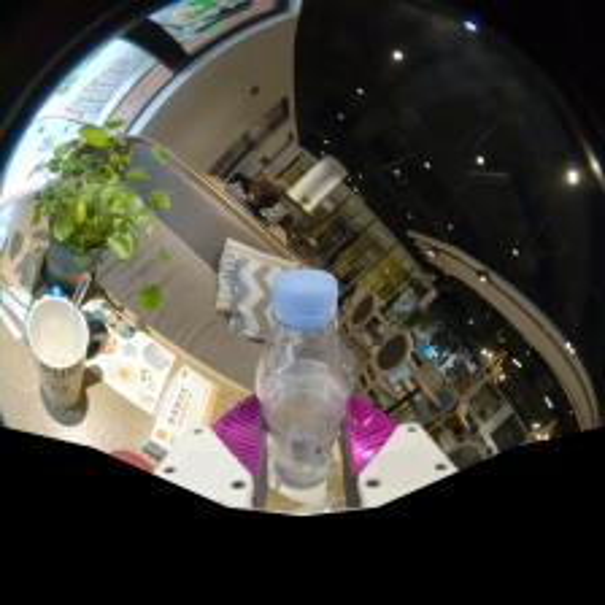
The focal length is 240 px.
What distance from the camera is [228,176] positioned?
3837mm

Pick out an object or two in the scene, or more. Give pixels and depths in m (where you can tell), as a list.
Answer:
- white cup (58, 357)
- green leafy plant (101, 195)
- clear plastic water bottle (303, 379)
- light wooden table (122, 406): 0.243 m

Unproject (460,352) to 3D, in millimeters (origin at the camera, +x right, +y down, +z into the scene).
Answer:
(4000, 1309, 4954)

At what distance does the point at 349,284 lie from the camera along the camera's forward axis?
6.181 meters

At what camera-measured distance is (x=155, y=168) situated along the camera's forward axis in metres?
0.990

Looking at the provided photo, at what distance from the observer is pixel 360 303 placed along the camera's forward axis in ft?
9.806

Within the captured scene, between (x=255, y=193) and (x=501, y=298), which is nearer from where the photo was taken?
(x=255, y=193)

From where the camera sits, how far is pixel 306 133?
468.9cm

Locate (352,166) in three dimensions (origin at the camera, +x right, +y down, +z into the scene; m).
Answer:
(1.092, -3.045, 4.619)

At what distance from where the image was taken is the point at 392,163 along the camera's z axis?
3.353 meters

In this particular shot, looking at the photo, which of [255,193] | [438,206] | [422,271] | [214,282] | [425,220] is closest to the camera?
[214,282]

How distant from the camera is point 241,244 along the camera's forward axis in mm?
1234

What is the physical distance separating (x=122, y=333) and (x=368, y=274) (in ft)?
19.991

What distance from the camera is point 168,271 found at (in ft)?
3.016

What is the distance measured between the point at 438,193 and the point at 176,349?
13.359 ft

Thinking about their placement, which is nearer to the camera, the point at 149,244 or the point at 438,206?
the point at 149,244

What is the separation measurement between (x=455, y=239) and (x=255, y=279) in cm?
416.9

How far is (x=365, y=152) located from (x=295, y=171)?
2.215 m
